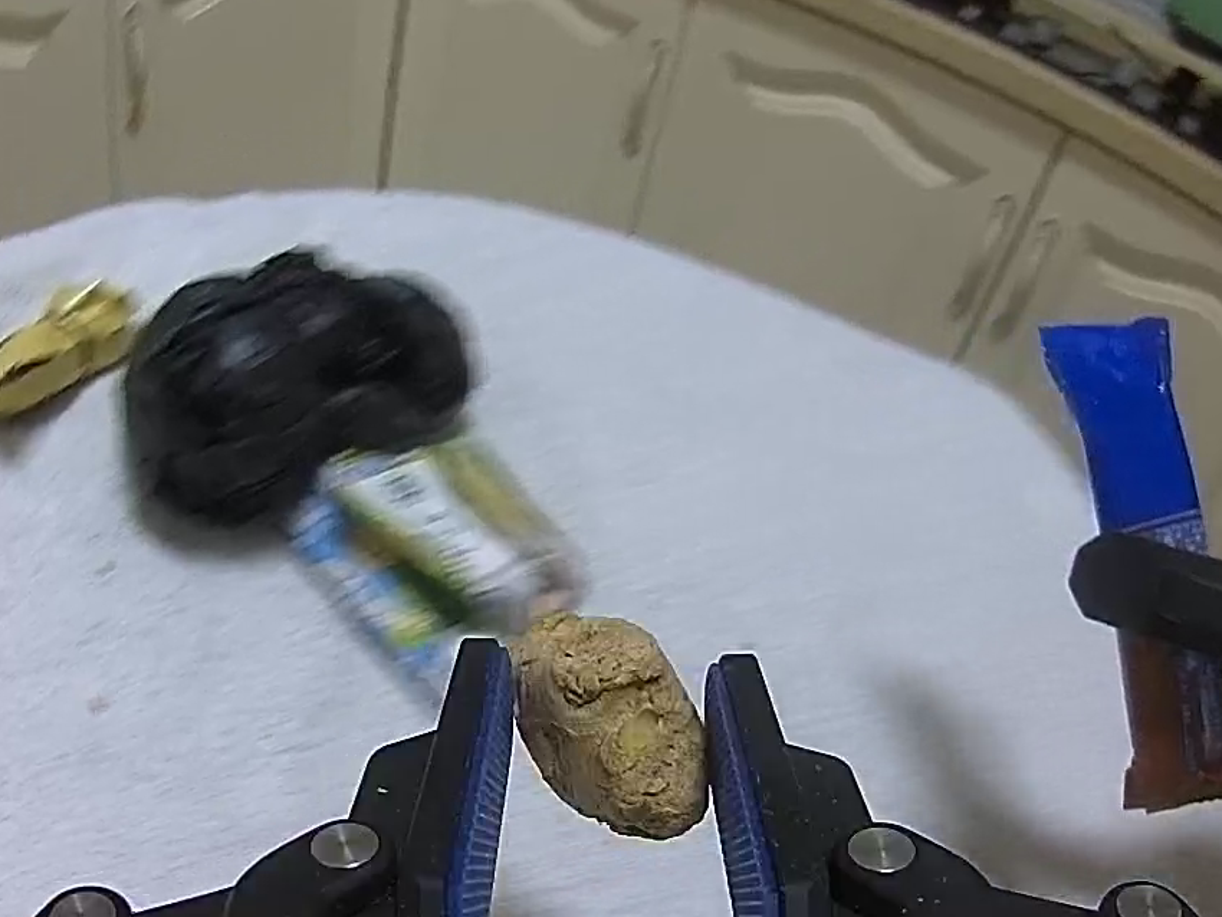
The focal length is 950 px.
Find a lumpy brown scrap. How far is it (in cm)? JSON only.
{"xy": [613, 722], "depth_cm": 11.8}
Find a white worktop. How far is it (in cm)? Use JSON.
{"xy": [28, 740], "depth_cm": 20.8}
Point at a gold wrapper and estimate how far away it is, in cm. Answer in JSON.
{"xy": [49, 352], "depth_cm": 29.3}
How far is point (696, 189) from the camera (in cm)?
109.2
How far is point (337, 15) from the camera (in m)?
1.04
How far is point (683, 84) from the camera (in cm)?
102.6
